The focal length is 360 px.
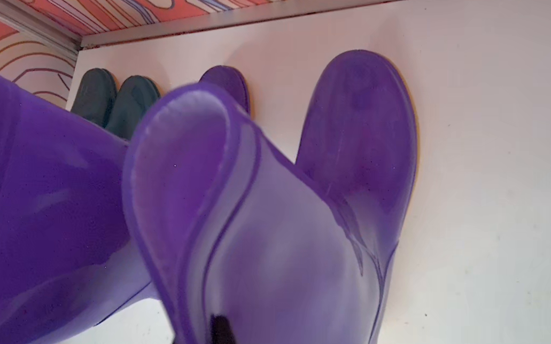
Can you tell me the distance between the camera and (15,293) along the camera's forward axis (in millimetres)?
208

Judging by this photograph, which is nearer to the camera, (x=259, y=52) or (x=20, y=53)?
(x=259, y=52)

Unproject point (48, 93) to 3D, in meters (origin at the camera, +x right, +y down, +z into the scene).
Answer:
(-0.434, -0.139, 0.609)

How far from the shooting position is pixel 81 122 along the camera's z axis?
0.781ft

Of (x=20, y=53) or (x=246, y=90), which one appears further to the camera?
(x=20, y=53)

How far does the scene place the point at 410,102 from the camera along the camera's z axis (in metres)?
0.360

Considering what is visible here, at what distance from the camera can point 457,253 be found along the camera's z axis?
0.331 metres

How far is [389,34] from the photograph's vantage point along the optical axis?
37.9cm

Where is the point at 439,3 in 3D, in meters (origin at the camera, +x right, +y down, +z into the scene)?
(0.151, -0.152, 0.365)

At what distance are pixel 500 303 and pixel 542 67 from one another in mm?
177

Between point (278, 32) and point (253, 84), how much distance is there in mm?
66

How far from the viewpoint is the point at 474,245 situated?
1.075 ft

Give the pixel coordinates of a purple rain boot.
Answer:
(295,257)

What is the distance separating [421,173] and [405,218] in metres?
0.039

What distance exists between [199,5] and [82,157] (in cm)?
33.1

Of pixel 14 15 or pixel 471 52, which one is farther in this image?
pixel 14 15

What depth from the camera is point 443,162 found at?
344mm

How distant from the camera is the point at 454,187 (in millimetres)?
338
